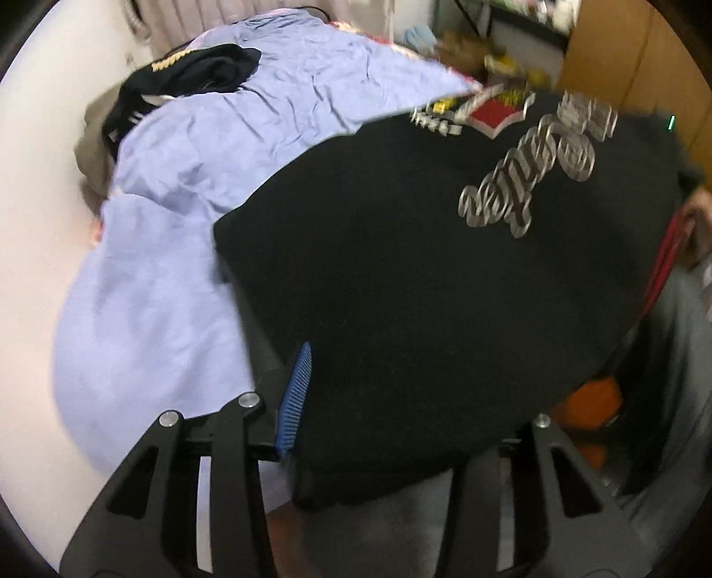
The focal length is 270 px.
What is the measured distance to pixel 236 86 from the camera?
0.421 metres

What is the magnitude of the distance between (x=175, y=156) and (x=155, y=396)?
0.977 feet

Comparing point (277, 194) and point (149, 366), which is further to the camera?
point (277, 194)

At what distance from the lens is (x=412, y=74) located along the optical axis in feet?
1.583

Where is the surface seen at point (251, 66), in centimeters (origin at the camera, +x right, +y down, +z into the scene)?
(-24.2, -51.6, 44.6)

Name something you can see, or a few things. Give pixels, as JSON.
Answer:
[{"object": "large black jacket", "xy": [422, 266]}, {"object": "smaller dark garment", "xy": [191, 76]}]

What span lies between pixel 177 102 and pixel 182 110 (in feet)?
0.155

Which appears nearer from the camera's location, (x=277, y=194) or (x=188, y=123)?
(x=277, y=194)

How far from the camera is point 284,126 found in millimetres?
387

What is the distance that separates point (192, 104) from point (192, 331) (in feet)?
1.244

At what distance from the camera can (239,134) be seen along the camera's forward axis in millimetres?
343

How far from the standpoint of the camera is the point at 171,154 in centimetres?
26.8

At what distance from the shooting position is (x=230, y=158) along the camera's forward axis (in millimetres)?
319

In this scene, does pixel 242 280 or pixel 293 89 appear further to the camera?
pixel 293 89

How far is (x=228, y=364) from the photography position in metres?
0.167

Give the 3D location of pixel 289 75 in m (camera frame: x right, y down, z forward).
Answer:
(-0.148, -0.481, 0.467)

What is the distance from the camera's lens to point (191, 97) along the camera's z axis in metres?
0.317

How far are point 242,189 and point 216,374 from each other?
0.815 ft
